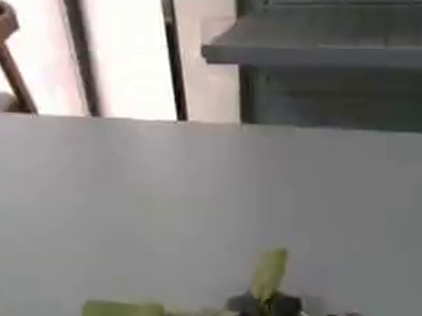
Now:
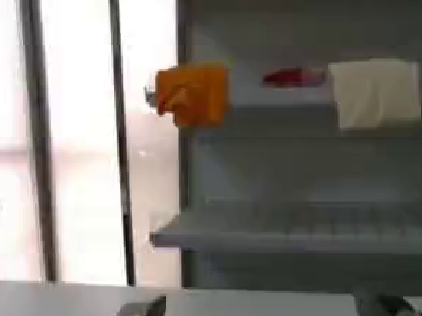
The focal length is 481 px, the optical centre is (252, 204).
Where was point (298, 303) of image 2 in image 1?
out of view
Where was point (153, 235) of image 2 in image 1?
[206, 49]
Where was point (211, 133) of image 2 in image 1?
out of view
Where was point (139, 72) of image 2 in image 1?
out of view
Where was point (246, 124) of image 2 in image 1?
out of view
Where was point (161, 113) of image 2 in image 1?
out of view
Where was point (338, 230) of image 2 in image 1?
out of view
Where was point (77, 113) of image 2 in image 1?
out of view
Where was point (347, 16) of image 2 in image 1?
out of view
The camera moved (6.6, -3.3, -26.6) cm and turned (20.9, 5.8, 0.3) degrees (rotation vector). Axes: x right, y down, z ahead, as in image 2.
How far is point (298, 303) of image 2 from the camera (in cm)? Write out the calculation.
Same point in image 1: out of view, so can't triangulate
Depth by eye ≈ 62.3 cm
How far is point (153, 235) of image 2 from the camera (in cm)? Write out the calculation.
Same point in image 1: (206, 49)
Lens distortion: small
Corrected for the turn = (206, 49) rotated by (-20.9, -5.8, -0.3) degrees = (159, 229)
Parallax in x = 159 − 153 = 6 px, too small to triangulate
Depth by eye ≈ 125.6 cm
